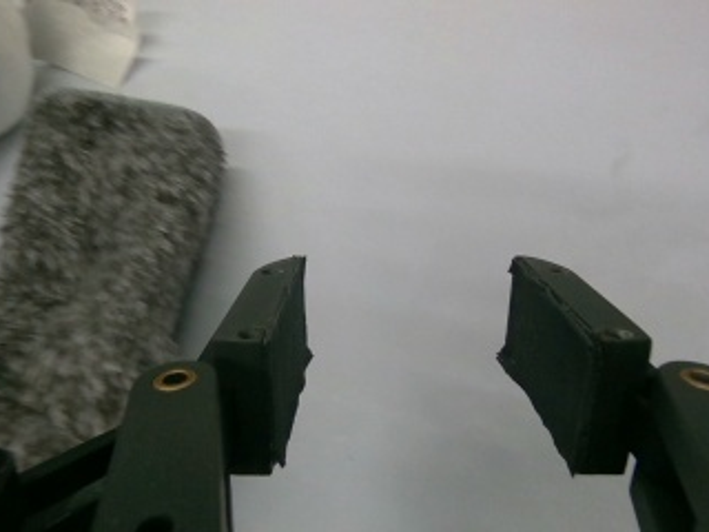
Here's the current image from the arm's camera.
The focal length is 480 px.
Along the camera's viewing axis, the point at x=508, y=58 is 0.21m out.
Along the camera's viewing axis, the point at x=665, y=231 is 0.16m out.
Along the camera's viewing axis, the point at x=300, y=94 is 0.23m out.
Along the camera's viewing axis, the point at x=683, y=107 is 0.18m out.
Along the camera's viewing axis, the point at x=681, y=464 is 0.06m out.
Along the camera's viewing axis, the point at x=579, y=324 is 0.08m out.
